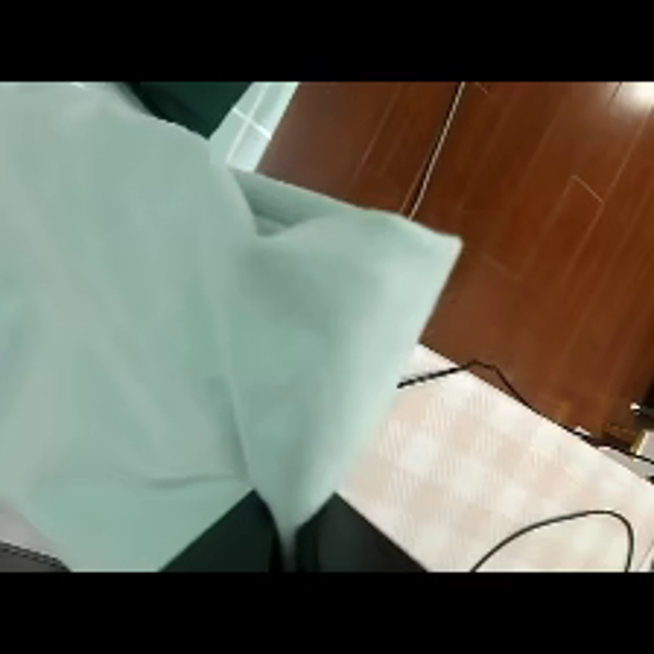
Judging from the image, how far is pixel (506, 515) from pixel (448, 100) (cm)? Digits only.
127.4
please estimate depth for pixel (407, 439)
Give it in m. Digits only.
0.593
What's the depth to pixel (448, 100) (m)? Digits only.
1.653
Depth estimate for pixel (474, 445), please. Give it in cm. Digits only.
63.6
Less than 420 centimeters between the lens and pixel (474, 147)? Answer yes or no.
yes
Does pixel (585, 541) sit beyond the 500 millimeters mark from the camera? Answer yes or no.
yes
